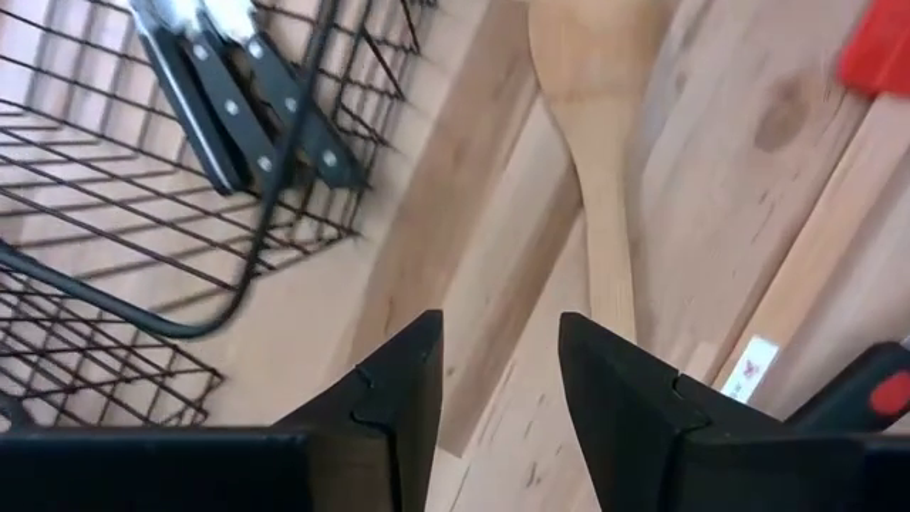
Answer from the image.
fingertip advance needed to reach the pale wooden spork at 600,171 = 13.3cm.
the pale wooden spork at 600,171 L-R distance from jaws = 6.0cm right.
